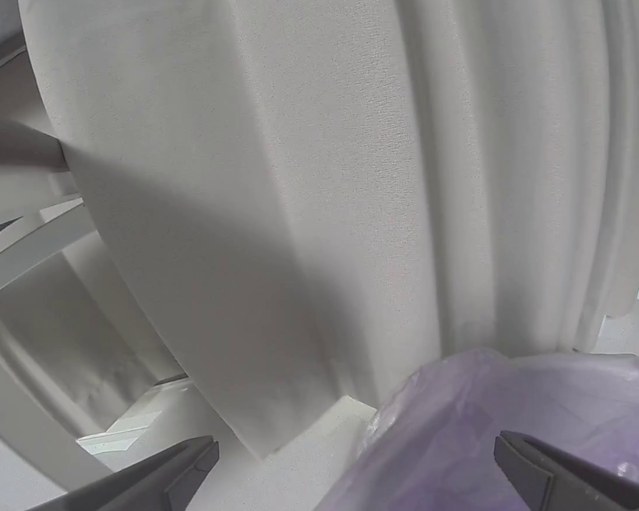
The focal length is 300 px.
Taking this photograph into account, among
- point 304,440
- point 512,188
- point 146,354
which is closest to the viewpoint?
point 512,188

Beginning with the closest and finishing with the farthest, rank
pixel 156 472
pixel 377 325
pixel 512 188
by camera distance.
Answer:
pixel 156 472 → pixel 512 188 → pixel 377 325

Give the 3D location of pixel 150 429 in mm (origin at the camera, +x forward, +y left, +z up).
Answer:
(464, 322, -312)

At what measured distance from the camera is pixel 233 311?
11.77 inches

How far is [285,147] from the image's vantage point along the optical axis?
0.262 metres

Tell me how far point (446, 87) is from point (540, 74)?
8.4 centimetres

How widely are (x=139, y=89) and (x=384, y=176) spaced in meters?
0.205

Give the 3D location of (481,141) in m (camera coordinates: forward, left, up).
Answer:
(0.253, -0.149, 0.111)

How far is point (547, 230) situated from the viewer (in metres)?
0.253

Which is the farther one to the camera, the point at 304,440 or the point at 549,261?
the point at 304,440

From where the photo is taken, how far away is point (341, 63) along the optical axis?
201 mm

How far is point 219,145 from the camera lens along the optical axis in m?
0.259

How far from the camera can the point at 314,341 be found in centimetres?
37.6

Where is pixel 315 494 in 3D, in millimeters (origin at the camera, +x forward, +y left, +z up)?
(307, 11, -298)

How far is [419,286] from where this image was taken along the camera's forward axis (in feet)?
0.858

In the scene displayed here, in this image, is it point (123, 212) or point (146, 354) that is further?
point (146, 354)

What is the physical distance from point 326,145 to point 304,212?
0.230 feet

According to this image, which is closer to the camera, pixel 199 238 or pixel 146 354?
pixel 199 238

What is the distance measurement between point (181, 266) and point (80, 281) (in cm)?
30.9

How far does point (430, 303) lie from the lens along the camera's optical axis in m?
0.272

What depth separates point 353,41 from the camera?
0.189 metres

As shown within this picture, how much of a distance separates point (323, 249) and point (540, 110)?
23.8 cm

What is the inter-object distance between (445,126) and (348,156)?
0.108m
